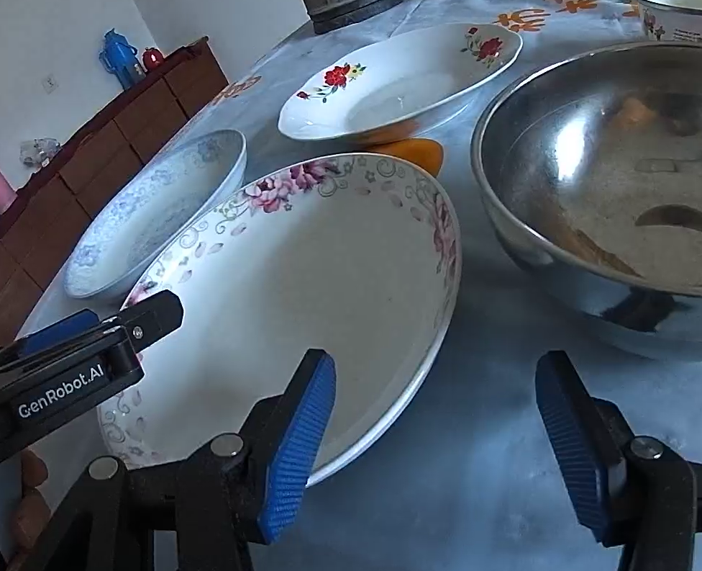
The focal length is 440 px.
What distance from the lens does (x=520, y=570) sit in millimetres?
94

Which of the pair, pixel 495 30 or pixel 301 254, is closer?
pixel 301 254

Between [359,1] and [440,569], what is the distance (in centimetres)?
69.9

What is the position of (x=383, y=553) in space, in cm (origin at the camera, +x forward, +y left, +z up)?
(11.4, -0.6, -8.0)

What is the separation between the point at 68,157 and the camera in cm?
165.4

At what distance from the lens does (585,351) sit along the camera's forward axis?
127mm

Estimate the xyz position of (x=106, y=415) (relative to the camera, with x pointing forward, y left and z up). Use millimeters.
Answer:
(163, 106, -57)

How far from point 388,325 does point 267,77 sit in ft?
1.626

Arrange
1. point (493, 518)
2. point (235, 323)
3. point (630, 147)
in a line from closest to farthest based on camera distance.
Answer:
point (493, 518), point (630, 147), point (235, 323)

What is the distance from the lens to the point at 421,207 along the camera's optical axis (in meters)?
0.176

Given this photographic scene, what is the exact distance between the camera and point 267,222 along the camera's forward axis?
0.779 feet

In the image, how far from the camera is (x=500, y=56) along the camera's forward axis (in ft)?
0.837

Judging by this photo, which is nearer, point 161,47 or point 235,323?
point 235,323

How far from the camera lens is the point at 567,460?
8.2 centimetres

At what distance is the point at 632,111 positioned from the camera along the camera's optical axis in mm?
131

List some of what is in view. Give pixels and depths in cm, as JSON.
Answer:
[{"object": "red-flowered plate", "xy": [400, 81], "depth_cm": 33.0}, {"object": "pink-flowered plate", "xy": [299, 289], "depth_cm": 20.6}, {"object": "steel bowl", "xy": [680, 196], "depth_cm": 11.8}, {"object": "blue-patterned plate", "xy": [155, 210], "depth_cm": 35.3}]

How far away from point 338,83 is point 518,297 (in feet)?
0.855

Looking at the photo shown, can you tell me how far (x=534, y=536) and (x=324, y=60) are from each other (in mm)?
518
